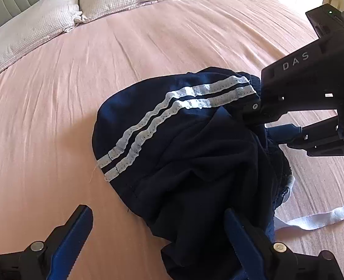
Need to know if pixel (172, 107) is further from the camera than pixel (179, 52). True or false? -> false
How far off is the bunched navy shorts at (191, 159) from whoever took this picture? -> Roughly 5.4 in from the viewpoint.
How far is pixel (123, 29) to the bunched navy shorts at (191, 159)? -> Roughly 14.7 in.
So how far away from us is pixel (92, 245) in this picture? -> The camera is 5.8 in from pixel (92, 245).
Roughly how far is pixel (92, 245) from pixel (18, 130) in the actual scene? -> 8.8 in
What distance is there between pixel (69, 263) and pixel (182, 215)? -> Just about 3.2 in.
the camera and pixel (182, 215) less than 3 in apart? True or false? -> false
